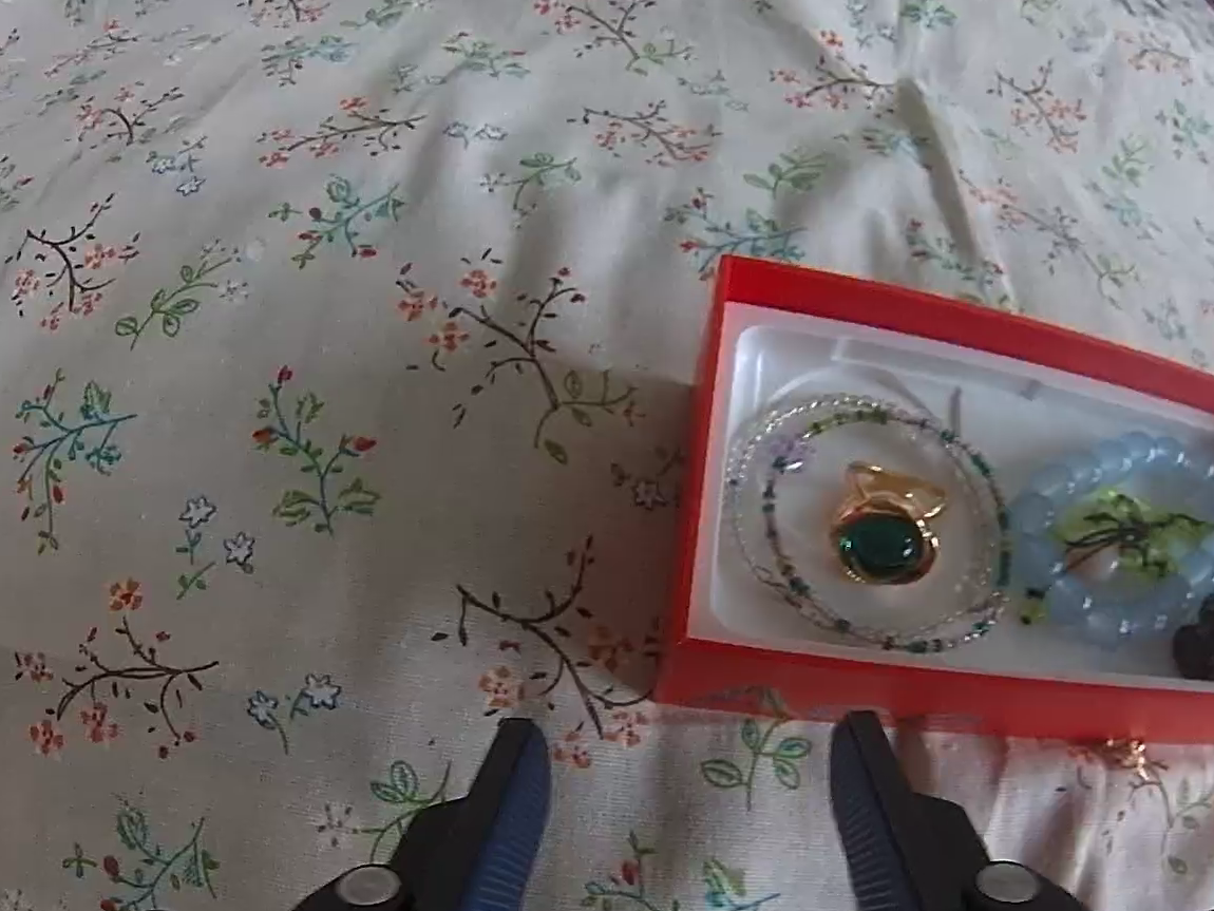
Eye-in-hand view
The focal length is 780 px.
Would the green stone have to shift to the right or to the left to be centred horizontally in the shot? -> Left.
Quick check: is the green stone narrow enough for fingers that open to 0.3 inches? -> No.
